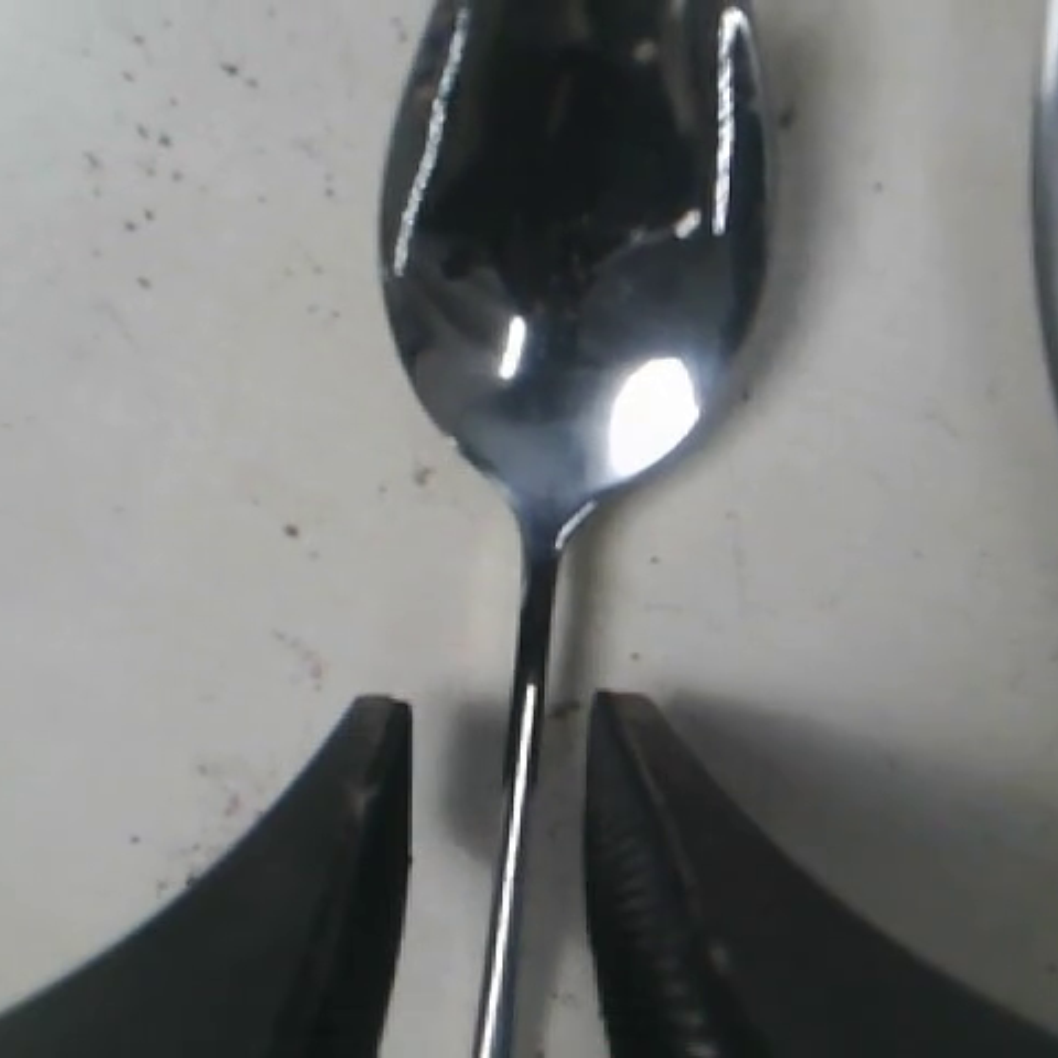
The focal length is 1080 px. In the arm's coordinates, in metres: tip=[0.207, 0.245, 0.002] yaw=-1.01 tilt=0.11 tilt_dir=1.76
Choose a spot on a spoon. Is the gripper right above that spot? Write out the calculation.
Spoon: at (576, 188)
Going straight down, the gripper lands at: (508, 730)
Error right in the picture ≈ 0.006 m
Error up in the picture ≈ 0.062 m
Picture right, in the arm's axes = (cos(yaw), sin(yaw)) = (cos(-1.01), sin(-1.01)) = (0.532, -0.847)
Picture up, in the arm's axes = (-sin(yaw), cos(yaw)) = (0.847, 0.532)
Move = error right · picture right + error up · picture up = 0.006 · (0.532, -0.847) + 0.062 · (0.847, 0.532) = (0.056, 0.028) m
Goal = tip + move = (0.207, 0.245) + (0.056, 0.028) = (0.263, 0.273) m
Distance to move = √(0.056² + 0.028²) = 0.063 m
Lined up (within 0.02 m)? 0.063 ≥ 0.02, so no
